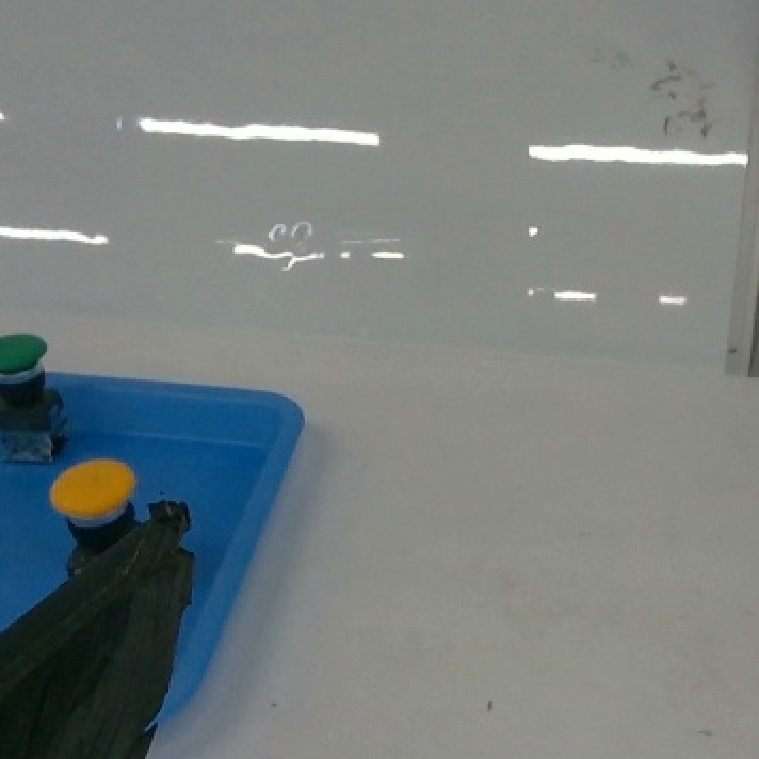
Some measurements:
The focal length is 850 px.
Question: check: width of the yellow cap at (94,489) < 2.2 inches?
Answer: yes

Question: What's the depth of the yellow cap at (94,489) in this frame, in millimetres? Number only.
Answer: 402

